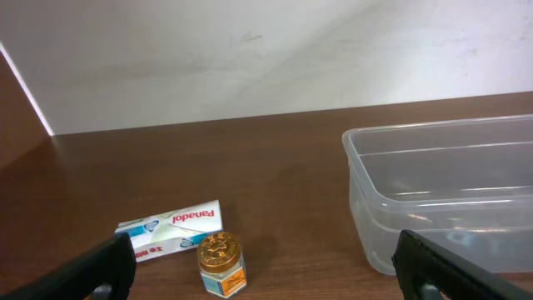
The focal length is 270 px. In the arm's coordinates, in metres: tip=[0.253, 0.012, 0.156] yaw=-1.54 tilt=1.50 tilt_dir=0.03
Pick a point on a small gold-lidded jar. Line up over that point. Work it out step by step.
Small gold-lidded jar: at (219, 253)
Where the gripper would land: below the picture
Error right in the picture ~ -0.053 m
Error up in the picture ~ 0.096 m
Picture right, in the arm's axes = (cos(yaw), sin(yaw)) = (cos(-1.54), sin(-1.54)) = (0.031, -1.000)
Picture up, in the arm's axes = (-sin(yaw), cos(yaw)) = (1.000, 0.031)
Move = error right * picture right + error up * picture up = -0.053 * (0.031, -1.000) + 0.096 * (1.000, 0.031) = (0.094, 0.056) m
Goal = tip + move = (0.253, 0.012) + (0.094, 0.056) = (0.347, 0.068) m
Length of the move = sqrt(0.094**2 + 0.056**2) = 0.109 m
Lined up before the move (within 0.02 m)? 0.109 >= 0.02, so no
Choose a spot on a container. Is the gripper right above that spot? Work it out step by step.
Container: at (441, 173)
Where the gripper would land: below the picture
Error right in the picture ~ 0.199 m
Error up in the picture ~ 0.202 m
Picture right, in the arm's axes = (cos(yaw), sin(yaw)) = (cos(-1.54), sin(-1.54)) = (0.031, -1.000)
Picture up, in the arm's axes = (-sin(yaw), cos(yaw)) = (1.000, 0.031)
Move = error right * picture right + error up * picture up = 0.199 * (0.031, -1.000) + 0.202 * (1.000, 0.031) = (0.208, -0.193) m
Goal = tip + move = (0.253, 0.012) + (0.208, -0.193) = (0.461, -0.181) m
Length of the move = sqrt(0.208**2 + (-0.193)**2) = 0.284 m
Lined up (within 0.02 m)? 0.284 >= 0.02, so no
